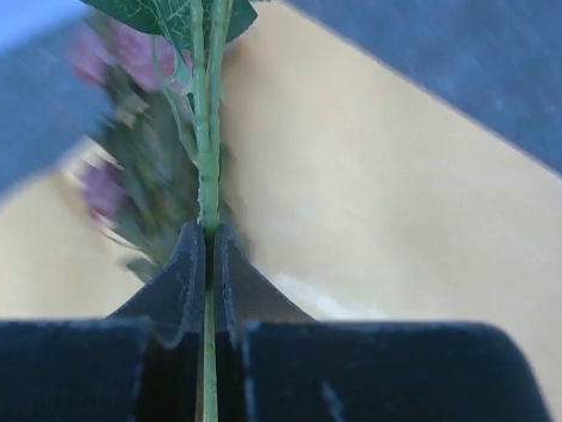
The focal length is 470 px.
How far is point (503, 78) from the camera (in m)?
0.34
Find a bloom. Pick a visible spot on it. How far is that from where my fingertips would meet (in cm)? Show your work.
Where the fingertips would meet: at (212, 235), depth ≈ 14.9 cm
Bloom: at (103, 196), depth ≈ 33.0 cm
Forward = object depth − fingertip depth = 33.0 − 14.9 = 18.1 cm
Right of the fingertips ≈ -8.0 cm
Down from the fingertips ≈ -0.2 cm
Total distance = √(forward² + right² + down²) = √(18.1² + (-8.0)² + (-0.2)²) = 19.8 cm
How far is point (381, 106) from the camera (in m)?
0.36
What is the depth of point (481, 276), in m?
0.29
